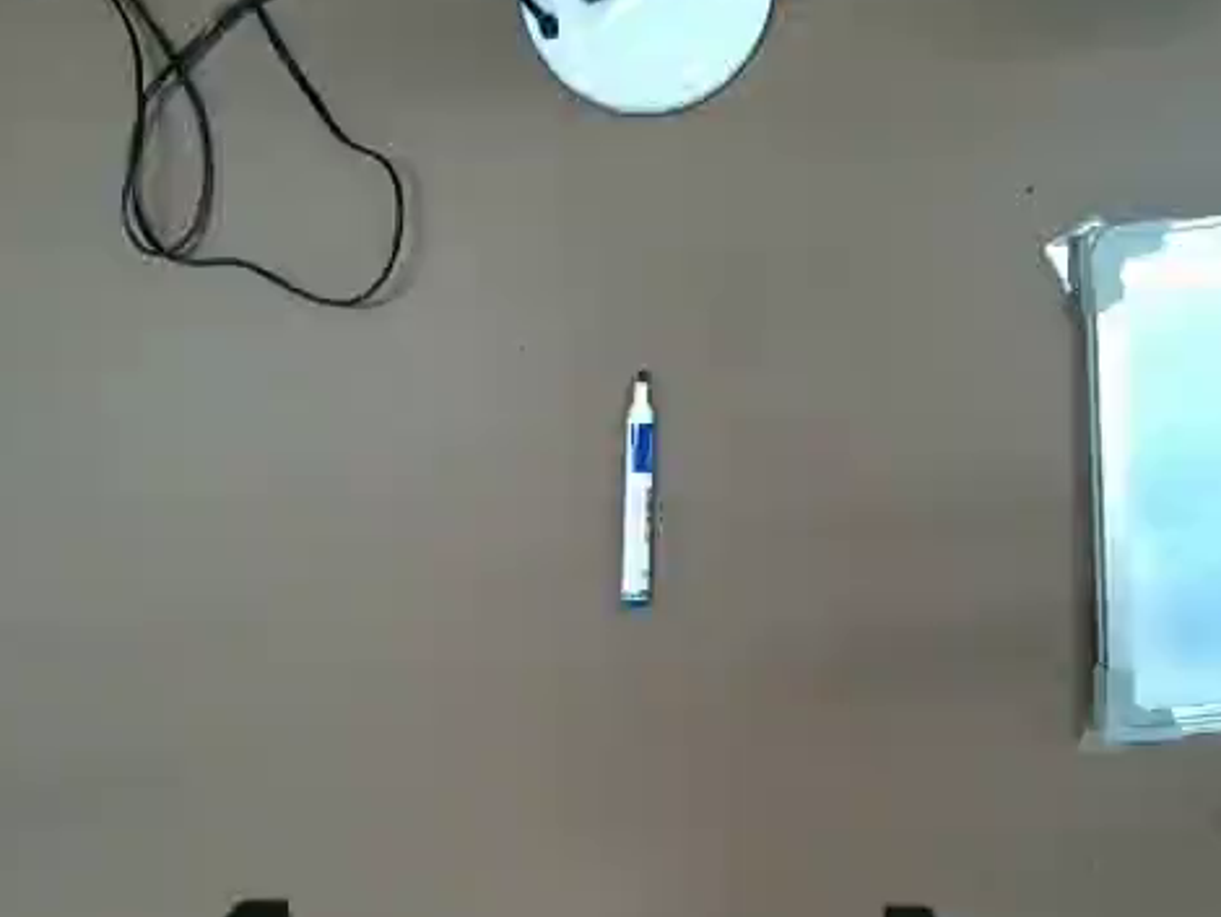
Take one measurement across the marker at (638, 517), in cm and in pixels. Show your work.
Real size ≈ 13.6 cm
Opposite edges: (636, 606), (643, 373)
Size in the image = sqrt((643 - 636)^2 + (606 - 373)^2) = 233 px
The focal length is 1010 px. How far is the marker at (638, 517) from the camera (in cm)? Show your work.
Depth = focal length * real size / size in the image = 1010 * 13.6 / 233 = 59.0 cm
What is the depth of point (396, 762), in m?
0.625
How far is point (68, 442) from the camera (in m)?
0.601
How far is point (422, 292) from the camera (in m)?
0.580
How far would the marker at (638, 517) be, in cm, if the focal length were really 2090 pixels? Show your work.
Depth = focal length * real size / size in the image = 2090 * 13.6 / 233 = 122.0 cm
